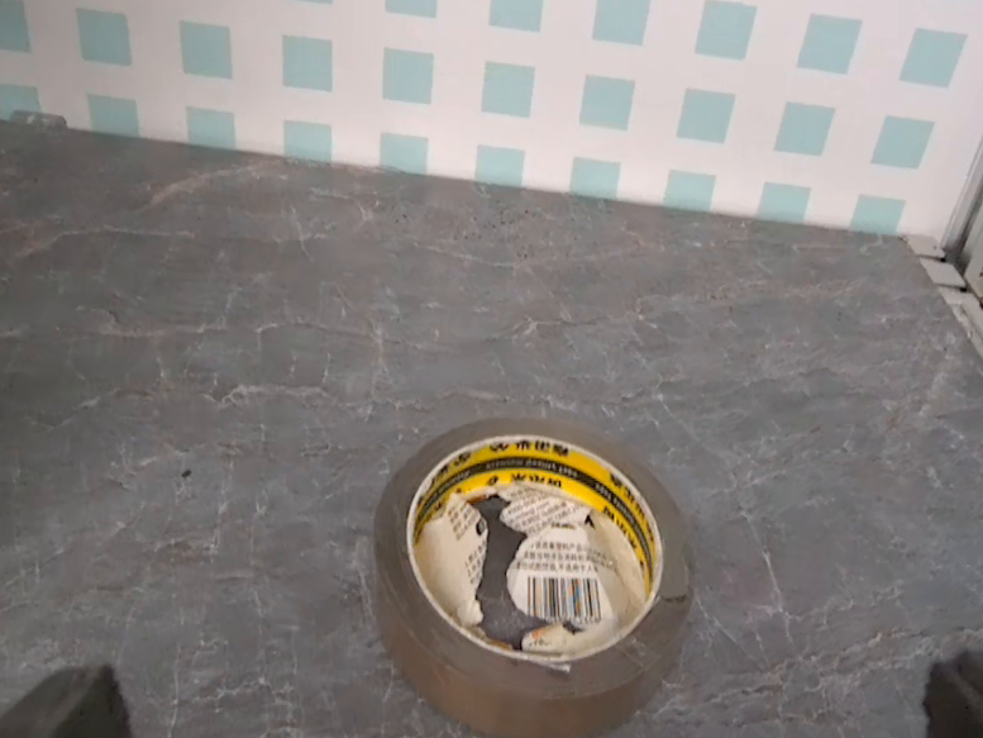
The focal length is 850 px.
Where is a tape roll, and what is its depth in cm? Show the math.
Location: (528, 532)
Edges: (376, 581), (688, 581)
Span in the image = 688 − 376 = 312 px
Actual span ≈ 9.4 cm
Distance from the camera = focal length × actual span ÷ span in the image = 850 × 9.4 ÷ 312 = 25.6 cm
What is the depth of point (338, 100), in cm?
52.4
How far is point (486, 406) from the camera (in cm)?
34.3
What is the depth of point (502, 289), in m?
0.411
